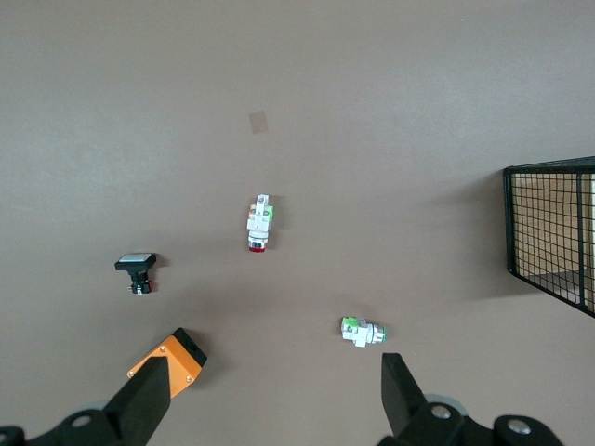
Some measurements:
* **camera range to the spot at column 15, row 350 (inches):** 23.7
* **deeper object, the spot at column 531, row 52 vs the spot at column 110, row 393:** spot at column 110, row 393
* **camera-to-spot at column 463, row 176 distance (inches):** 20.3
* **depth to the spot at column 368, row 74 (inches):** 19.7
* **the spot at column 83, row 30 distance to camera (inches):** 20.2
